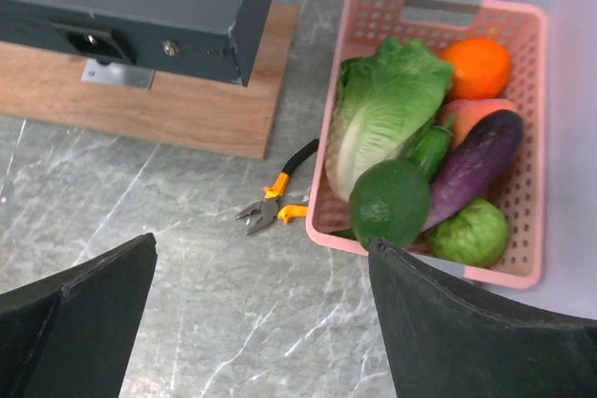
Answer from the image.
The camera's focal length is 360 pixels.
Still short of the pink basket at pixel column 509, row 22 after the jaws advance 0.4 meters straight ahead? No
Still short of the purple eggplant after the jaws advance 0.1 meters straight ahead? Yes
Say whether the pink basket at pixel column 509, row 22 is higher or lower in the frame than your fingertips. Higher
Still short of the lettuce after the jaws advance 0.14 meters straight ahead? Yes
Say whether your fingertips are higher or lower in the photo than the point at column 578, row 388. Higher
